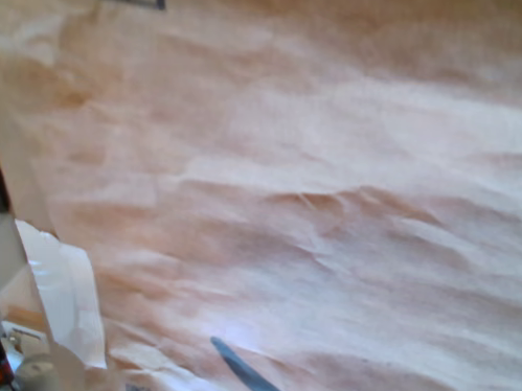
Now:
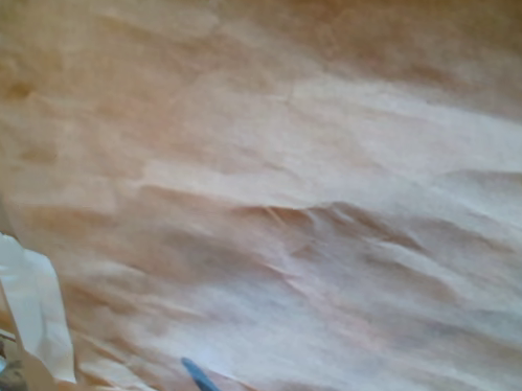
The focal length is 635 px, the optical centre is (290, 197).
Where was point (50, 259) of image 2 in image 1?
[87, 252]
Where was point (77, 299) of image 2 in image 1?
[112, 288]
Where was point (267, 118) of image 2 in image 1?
[308, 117]
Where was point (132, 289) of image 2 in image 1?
[166, 275]
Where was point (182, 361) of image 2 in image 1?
[211, 340]
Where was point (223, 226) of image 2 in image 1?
[258, 213]
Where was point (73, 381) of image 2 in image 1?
[104, 366]
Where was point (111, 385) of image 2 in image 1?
[140, 368]
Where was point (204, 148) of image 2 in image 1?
[247, 145]
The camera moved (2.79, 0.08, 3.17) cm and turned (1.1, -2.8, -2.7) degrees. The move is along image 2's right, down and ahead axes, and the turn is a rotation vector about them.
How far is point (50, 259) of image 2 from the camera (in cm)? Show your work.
Same point in image 1: (87, 252)
Lens distortion: small
Without the rotation = (87, 252) rotated by (-1.1, 2.8, 2.7) degrees = (118, 255)
Parallax in x = 118 - 50 = 68 px
Pixels from centre = 118 - 290 = -172 px
Depth = (focal length · move right - pixels from centre · move ahead) / parallax = (635 · 2.79 - (-172) · 3.17) / 68 = (1771.65 - (-545.24)) / 68 = 2316.89 / 68 = 34.1 cm
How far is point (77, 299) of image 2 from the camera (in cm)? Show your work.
Same point in image 1: (112, 288)
Lens distortion: small
Without the rotation = (112, 288) rotated by (-1.1, 2.8, 2.7) degrees = (140, 292)
Parallax in x = 140 - 77 = 63 px
Pixels from centre = 140 - 290 = -150 px
Depth = (focal length · move right - pixels from centre · move ahead) / parallax = (635 · 2.79 - (-150) · 3.17) / 63 = (1771.65 - (-475.5)) / 63 = 2247.15 / 63 = 35.7 cm
